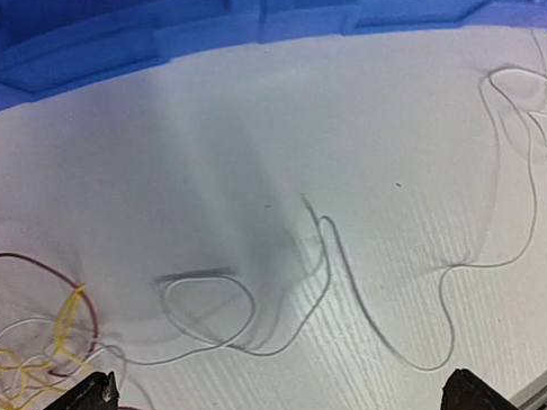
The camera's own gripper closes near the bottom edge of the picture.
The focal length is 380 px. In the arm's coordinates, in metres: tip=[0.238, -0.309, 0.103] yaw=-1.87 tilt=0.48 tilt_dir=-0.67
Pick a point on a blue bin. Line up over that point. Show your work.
Blue bin: pixel (37, 19)
Where the gripper would land: (244, 308)
Error right in the image ≈ -0.120 m
Error up in the image ≈ 0.155 m
Image right, in the arm's axes = (cos(yaw), sin(yaw)) = (cos(-1.87), sin(-1.87)) = (-0.295, -0.956)
Image up, in the arm's axes = (-sin(yaw), cos(yaw)) = (0.956, -0.295)
Move = error right * image right + error up * image up = -0.120 * (-0.295, -0.956) + 0.155 * (0.956, -0.295) = (0.184, 0.069) m
New position = tip + move = (0.238, -0.309) + (0.184, 0.069) = (0.422, -0.240) m
Distance to move = sqrt(0.184^2 + 0.069^2) = 0.197 m
Lined up to begin with (within 0.02 m)? 0.197 >= 0.02, so no
